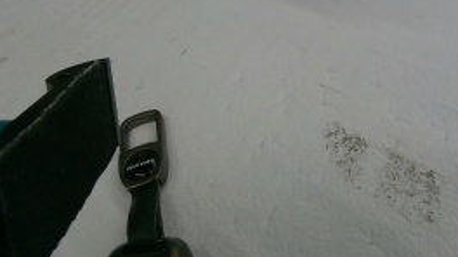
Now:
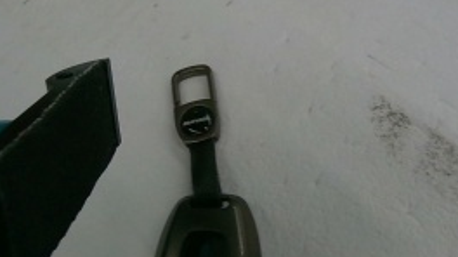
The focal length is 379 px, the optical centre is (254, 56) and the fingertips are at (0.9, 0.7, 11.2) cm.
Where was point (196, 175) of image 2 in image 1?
[133, 220]
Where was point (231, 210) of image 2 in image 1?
[167, 254]
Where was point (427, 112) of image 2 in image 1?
[384, 132]
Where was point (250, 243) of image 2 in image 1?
out of view
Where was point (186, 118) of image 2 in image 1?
[130, 163]
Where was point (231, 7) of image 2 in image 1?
[185, 55]
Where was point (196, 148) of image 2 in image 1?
[138, 192]
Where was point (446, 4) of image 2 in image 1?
[396, 29]
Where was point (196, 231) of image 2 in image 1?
out of view
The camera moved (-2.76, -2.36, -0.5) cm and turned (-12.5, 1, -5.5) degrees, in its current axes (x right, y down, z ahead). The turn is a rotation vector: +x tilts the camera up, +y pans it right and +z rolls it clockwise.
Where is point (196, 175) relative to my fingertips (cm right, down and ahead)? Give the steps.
In image 1: (133, 220)
Lens distortion: small
With the camera's turn undone = (133, 220) rotated by (12.5, -1, 5.5) degrees = (123, 118)
Parallax in x = 123 - 196 = -73 px
Pixels from centre = 123 - 254 = -131 px
Depth = (focal length · move right - pixels from centre · move ahead) / parallax = (379 · (-2.76) - (-131) · (-0.5)) / (-73) = (-1046.04 - 65.5) / (-73) = -1111.54 / (-73) = 15.2 cm
Right of the camera = (x - centre x) · depth / focal length = (196 - 254) · 15.2 / 379 = -2.3 cm
Down from the camera = (y - centre y) · depth / focal length = (175 - 56) · 15.2 / 379 = 4.8 cm
Offset = (right, down, depth) - fingertips = (-2.3, 4.8, 15.2) - (0.9, 0.7, 11.2) = (-3.2, 4.1, 4.0) cm
Would closing now pinch that exact spot? no
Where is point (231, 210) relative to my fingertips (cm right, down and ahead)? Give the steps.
In image 1: (167, 254)
Lens distortion: small
With the camera's turn undone = (167, 254) rotated by (12.5, -1, 5.5) degrees = (154, 150)
Parallax in x = 154 - 231 = -77 px
Pixels from centre = 154 - 254 = -100 px
Depth = (focal length · move right - pixels from centre · move ahead) / parallax = (379 · (-2.76) - (-100) · (-0.5)) / (-77) = (-1046.04 - 50) / (-77) = -1096.04 / (-77) = 14.2 cm
Right of the camera = (x - centre x) · depth / focal length = (231 - 254) · 14.2 / 379 = -0.9 cm
Down from the camera = (y - centre y) · depth / focal length = (210 - 56) · 14.2 / 379 = 5.8 cm
Offset = (right, down, depth) - fingertips = (-0.9, 5.8, 14.2) - (0.9, 0.7, 11.2) = (-1.8, 5.1, 3.0) cm
Would closing now pinch that exact spot? no
